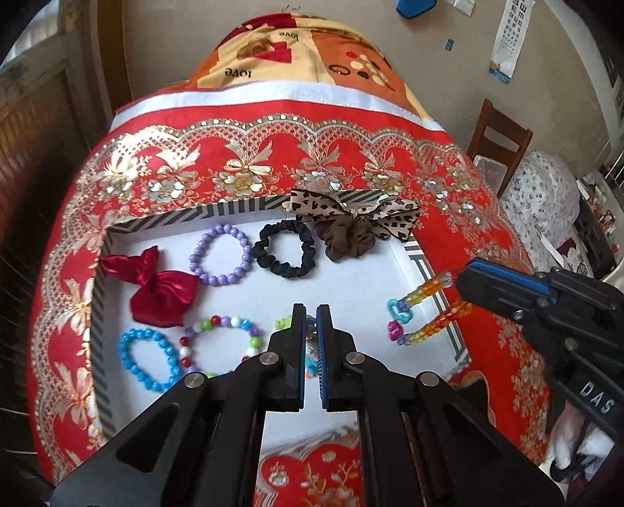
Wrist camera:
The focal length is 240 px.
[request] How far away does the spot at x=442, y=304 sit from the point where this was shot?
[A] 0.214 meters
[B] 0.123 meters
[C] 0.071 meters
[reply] A
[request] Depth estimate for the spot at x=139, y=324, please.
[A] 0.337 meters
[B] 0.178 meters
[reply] B
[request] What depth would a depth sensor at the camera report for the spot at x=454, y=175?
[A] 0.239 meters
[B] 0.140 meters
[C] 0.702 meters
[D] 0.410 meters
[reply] D
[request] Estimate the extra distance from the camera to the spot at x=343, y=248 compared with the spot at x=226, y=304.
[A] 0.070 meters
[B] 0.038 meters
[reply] B
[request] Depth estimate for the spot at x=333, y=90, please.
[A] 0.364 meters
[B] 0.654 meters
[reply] A
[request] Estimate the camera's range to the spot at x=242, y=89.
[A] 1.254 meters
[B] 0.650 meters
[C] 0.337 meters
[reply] C
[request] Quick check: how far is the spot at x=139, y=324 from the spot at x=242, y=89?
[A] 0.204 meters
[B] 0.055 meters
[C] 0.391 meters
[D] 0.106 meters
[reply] C
